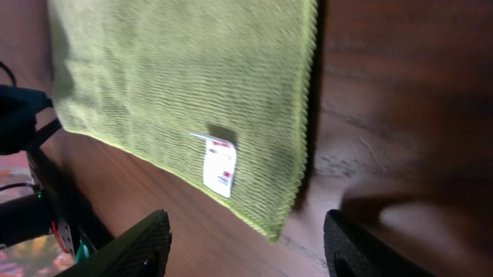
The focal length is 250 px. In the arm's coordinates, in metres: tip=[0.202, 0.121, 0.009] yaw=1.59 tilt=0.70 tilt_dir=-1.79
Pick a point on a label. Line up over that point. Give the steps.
Label: at (219, 161)
Where the gripper would land: (275, 205)
Offset right in the picture ≈ -0.038 m
Offset up in the picture ≈ 0.012 m
Picture right, in the arm's axes = (cos(yaw), sin(yaw)) = (cos(1.59), sin(1.59)) = (-0.019, 1.000)
Picture up, in the arm's axes = (-sin(yaw), cos(yaw)) = (-1.000, -0.019)
Move = offset right × picture right + offset up × picture up = -0.038 × (-0.019, 1.000) + 0.012 × (-1.000, -0.019) = (-0.011, -0.038) m
Target = tip + move = (0.202, 0.121) + (-0.011, -0.038) = (0.191, 0.083) m
Length of the move = √((-0.011)² + (-0.038)²) = 0.040 m
Already lined up (within 0.02 m)? 0.040 ≥ 0.02, so no
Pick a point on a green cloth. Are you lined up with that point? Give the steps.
Green cloth: at (175, 68)
Where the gripper would land: (275, 205)
Offset right in the picture ≈ -0.073 m
Offset up in the picture ≈ 0.059 m
Picture right, in the arm's axes = (cos(yaw), sin(yaw)) = (cos(1.59), sin(1.59)) = (-0.019, 1.000)
Picture up, in the arm's axes = (-sin(yaw), cos(yaw)) = (-1.000, -0.019)
Move = offset right × picture right + offset up × picture up = -0.073 × (-0.019, 1.000) + 0.059 × (-1.000, -0.019) = (-0.058, -0.074) m
Target = tip + move = (0.202, 0.121) + (-0.058, -0.074) = (0.144, 0.047) m
Length of the move = √((-0.058)² + (-0.074)²) = 0.094 m
Lined up (within 0.02 m)? 0.094 ≥ 0.02, so no
